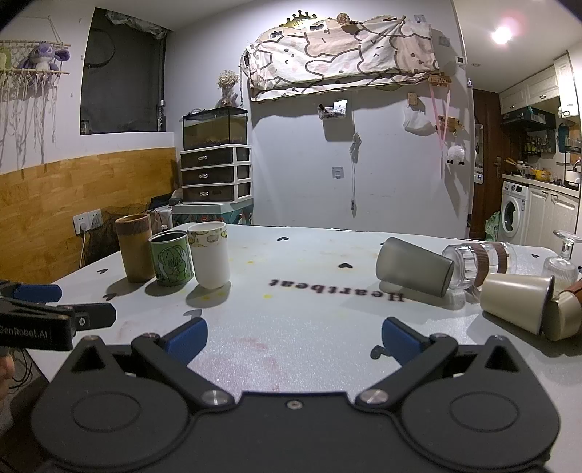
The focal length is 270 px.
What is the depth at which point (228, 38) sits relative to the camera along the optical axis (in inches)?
46.49

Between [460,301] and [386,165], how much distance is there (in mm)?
975

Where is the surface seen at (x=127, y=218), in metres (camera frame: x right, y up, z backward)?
(-0.326, 0.066, -0.446)

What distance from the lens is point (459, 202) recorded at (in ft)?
3.635

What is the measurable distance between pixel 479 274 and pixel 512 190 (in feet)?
9.074

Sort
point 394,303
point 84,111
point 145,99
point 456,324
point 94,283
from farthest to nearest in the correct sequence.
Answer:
point 145,99, point 84,111, point 94,283, point 394,303, point 456,324

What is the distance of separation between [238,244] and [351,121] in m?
0.883

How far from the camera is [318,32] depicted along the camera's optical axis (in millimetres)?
1021

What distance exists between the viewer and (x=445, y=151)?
1.040 m

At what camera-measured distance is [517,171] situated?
7.394ft

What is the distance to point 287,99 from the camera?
3.971 ft

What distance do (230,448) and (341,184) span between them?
131.4cm

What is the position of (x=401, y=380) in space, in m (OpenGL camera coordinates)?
(0.027, -0.033, -0.062)

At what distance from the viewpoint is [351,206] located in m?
1.297

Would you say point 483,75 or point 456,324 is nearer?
point 456,324

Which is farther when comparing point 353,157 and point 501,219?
point 501,219

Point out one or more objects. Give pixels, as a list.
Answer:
- tan cup (564,317)

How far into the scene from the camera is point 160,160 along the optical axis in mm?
1405
